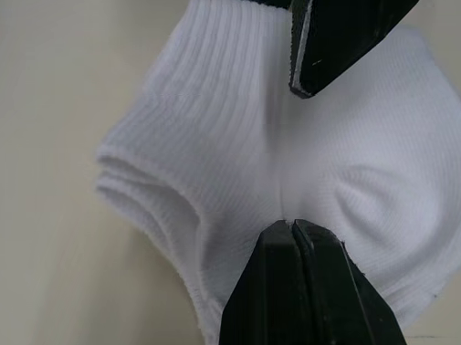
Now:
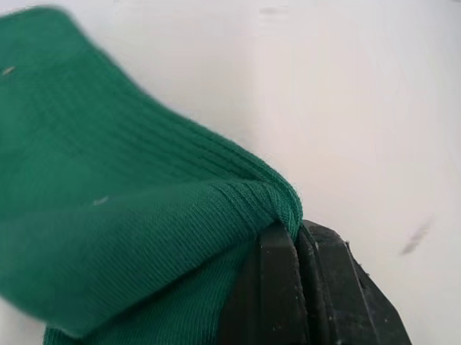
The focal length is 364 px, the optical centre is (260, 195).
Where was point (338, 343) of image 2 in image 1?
on the gripper
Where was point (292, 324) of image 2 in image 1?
on the gripper
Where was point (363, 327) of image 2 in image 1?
on the gripper
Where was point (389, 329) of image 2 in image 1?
on the gripper
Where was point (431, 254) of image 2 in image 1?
out of view
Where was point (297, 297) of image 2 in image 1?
on the gripper
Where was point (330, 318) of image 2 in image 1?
on the gripper
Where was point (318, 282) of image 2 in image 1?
on the gripper
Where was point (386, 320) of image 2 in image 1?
on the gripper
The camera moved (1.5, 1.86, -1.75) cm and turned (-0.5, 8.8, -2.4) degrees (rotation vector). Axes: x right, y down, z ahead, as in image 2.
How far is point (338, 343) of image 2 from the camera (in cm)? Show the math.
Same point in image 1: it moves with the camera, so can't triangulate
Depth by eye ≈ 5.6 cm
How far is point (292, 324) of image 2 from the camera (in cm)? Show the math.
Same point in image 1: it moves with the camera, so can't triangulate
Depth by eye ≈ 5.9 cm
